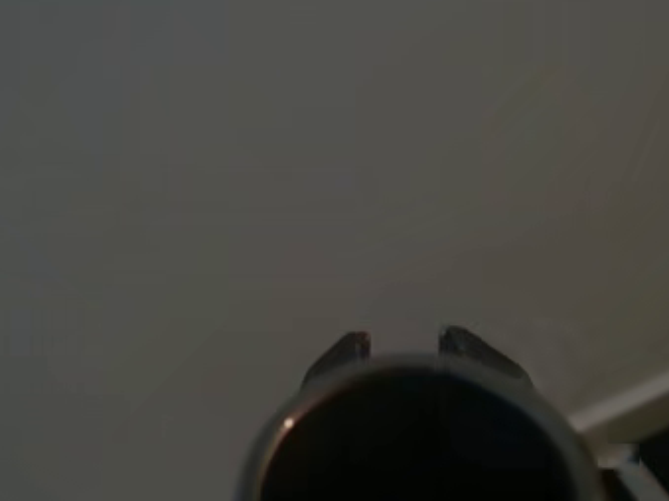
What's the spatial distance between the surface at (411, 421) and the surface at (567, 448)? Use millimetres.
about 14 mm
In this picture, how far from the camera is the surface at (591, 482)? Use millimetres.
about 66 mm
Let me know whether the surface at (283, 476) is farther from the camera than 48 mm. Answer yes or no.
yes
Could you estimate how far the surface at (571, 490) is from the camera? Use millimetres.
about 67 mm
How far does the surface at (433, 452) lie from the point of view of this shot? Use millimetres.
about 72 mm
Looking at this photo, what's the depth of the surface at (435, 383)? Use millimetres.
about 69 mm
